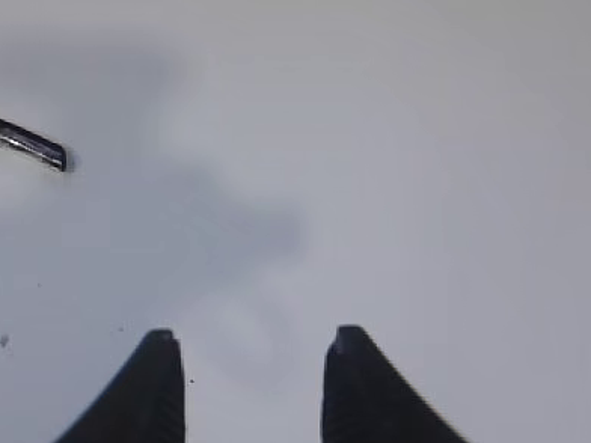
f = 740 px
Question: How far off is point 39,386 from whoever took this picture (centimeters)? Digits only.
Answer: 35.7

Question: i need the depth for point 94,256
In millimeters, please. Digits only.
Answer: 373

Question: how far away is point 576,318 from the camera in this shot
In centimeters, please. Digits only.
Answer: 40.2

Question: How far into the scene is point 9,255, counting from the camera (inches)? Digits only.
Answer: 14.5

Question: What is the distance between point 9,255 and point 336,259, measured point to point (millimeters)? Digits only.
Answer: 167

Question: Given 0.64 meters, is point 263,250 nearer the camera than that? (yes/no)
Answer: Yes.

